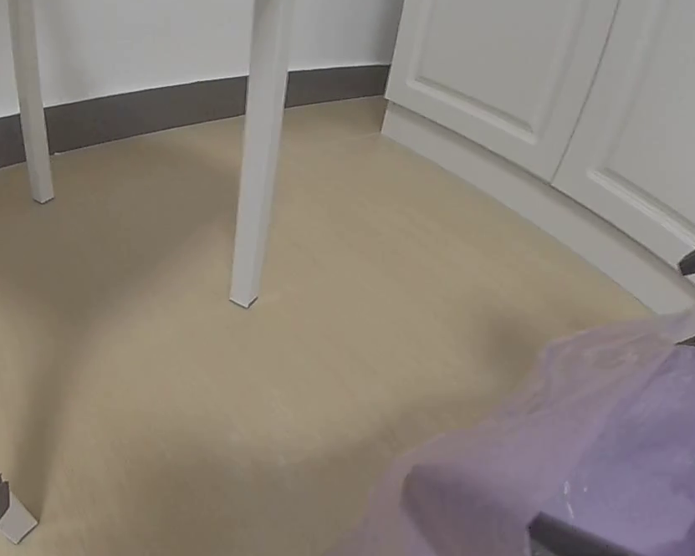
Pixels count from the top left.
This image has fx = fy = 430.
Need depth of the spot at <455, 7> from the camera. 0.753 metres.
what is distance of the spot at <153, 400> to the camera 0.367 metres.
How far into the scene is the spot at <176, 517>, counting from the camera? 0.298 metres.
